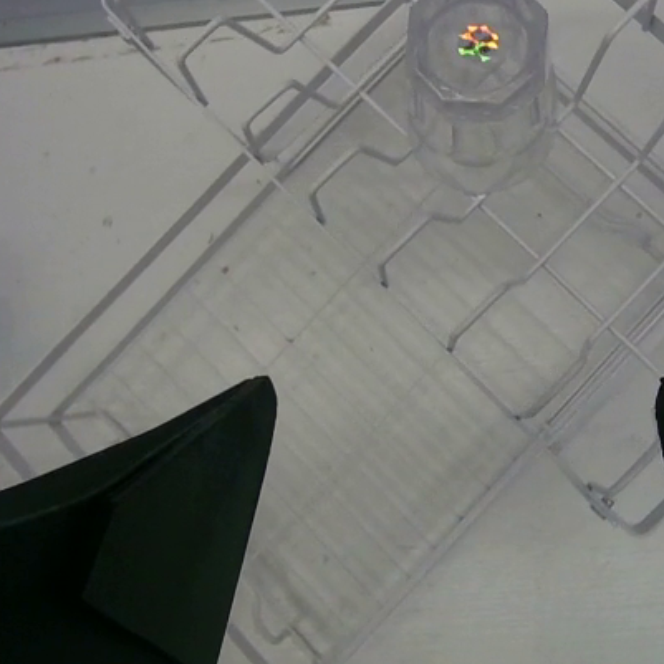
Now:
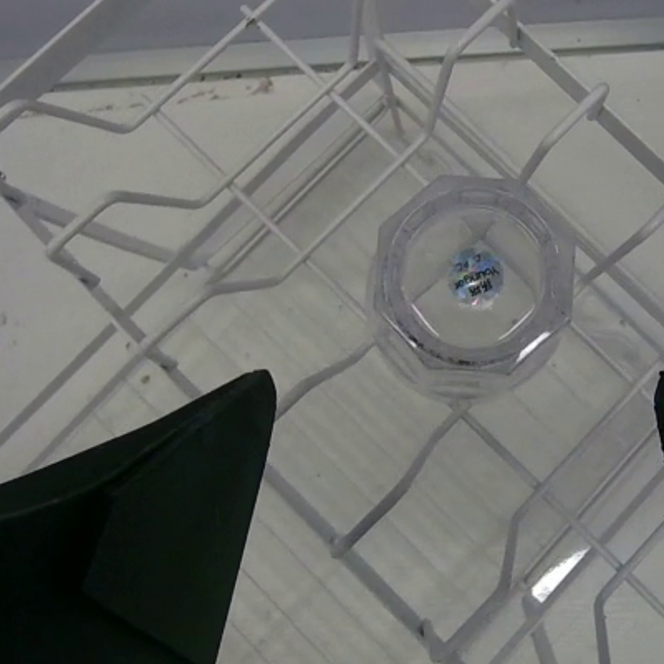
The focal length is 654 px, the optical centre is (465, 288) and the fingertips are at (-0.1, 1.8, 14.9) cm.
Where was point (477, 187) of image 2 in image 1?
out of view
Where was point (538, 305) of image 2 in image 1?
[527, 63]
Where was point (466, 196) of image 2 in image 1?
out of view
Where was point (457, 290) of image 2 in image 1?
[467, 53]
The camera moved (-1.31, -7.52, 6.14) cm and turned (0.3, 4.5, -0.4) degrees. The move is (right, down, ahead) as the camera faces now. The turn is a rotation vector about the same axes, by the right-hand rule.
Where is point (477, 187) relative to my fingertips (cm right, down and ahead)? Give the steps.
Same point in image 1: out of view, so can't triangulate
Depth by eye ≈ 15.0 cm
Right of the camera = (x − centre x) × depth ÷ focal length = (477 − 465) × 15.0 ÷ 654 = 0.3 cm
Down from the camera = (y − centre y) × depth ÷ focal length = (187 − 288) × 15.0 ÷ 654 = -2.3 cm
From the fingertips = (right, down, depth) − fingertips = (0.3, -2.3, 15.0) − (-0.1, 1.8, 14.9) = (0.4, -4.1, 0.1) cm
Between the fingers? no
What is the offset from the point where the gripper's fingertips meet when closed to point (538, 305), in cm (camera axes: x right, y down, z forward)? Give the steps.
Same point in image 1: (527, 63)
Lens distortion: small
With the camera's turn undone = (527, 63) rotated by (-0.3, -4.5, 0.4) degrees = (477, 68)
Shift in y = 68 − 305 = -237 px
Pixels from centre = 68 − 288 = -220 px
Depth = (focal length × move down − pixels from centre × move ahead) ÷ shift = (654 × (-7.52) − (-220) × 6.14) ÷ (-237) = (-4918.08 − (-1350.8)) ÷ (-237) = -3567.28 ÷ (-237) = 15.1 cm
Right of the camera = (x − centre x) × depth ÷ focal length = (538 − 465) × 15.1 ÷ 654 = 1.7 cm
Down from the camera = (y − centre y) × depth ÷ focal length = (305 − 288) × 15.1 ÷ 654 = 0.4 cm
From the fingertips = (right, down, depth) − fingertips = (1.7, 0.4, 15.1) − (-0.1, 1.8, 14.9) = (1.8, -1.4, 0.2) cm
Between the fingers? maybe
